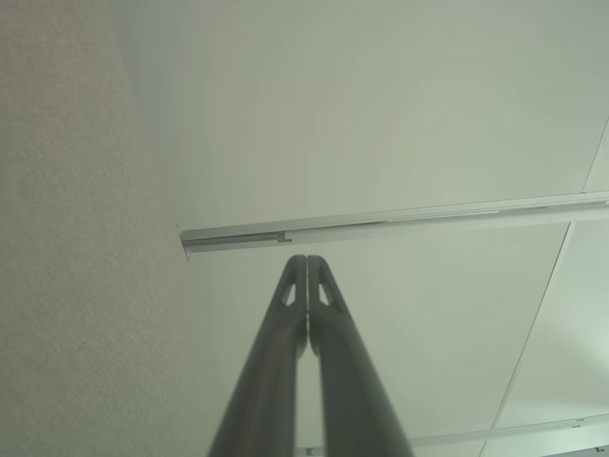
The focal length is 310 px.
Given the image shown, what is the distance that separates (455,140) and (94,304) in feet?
2.115

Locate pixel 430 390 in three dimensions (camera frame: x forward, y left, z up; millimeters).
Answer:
(1026, -411, -530)

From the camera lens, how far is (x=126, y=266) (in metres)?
0.276

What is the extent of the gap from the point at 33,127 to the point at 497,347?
113.8 cm

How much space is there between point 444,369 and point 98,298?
1.023 metres

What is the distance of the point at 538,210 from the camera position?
2.315 feet

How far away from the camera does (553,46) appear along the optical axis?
0.533 metres

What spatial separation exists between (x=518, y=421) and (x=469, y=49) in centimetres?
130.2

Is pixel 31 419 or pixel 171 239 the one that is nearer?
pixel 31 419

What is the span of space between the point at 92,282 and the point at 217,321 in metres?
0.662

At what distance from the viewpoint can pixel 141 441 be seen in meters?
0.270

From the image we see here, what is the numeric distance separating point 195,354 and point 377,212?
462mm

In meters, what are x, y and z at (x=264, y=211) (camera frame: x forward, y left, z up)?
(0.697, 0.091, 0.037)

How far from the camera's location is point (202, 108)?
0.578m

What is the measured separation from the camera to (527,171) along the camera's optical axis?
0.655m

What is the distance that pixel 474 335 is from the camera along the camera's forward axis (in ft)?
2.970

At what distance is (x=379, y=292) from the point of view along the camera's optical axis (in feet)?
2.693

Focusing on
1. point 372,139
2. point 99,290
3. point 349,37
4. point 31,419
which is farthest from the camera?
point 372,139

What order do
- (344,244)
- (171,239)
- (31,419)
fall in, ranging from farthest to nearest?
1. (344,244)
2. (171,239)
3. (31,419)

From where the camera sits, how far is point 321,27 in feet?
1.683

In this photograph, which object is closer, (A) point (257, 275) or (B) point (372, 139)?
(B) point (372, 139)

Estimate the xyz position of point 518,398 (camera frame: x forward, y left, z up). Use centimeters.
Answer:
(106.4, -74.1, -59.3)

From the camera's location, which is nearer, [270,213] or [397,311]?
[270,213]
